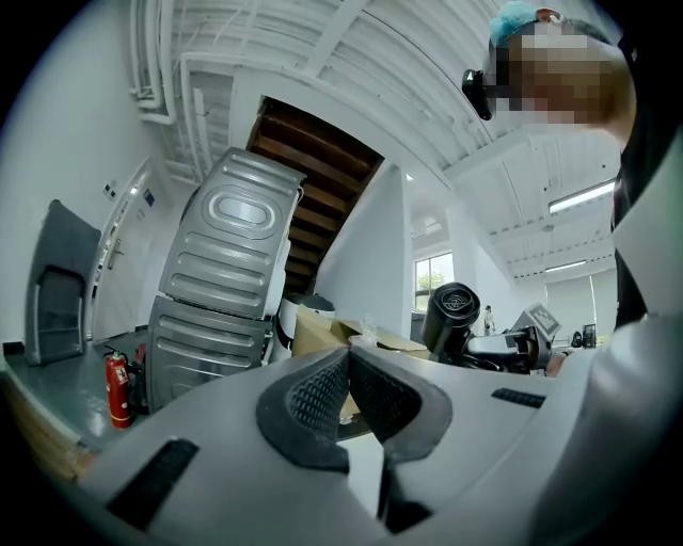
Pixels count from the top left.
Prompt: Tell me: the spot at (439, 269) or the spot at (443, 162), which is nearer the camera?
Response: the spot at (443, 162)

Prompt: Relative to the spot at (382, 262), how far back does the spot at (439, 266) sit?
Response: 9.9 feet

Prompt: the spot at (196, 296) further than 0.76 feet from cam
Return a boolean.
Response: true

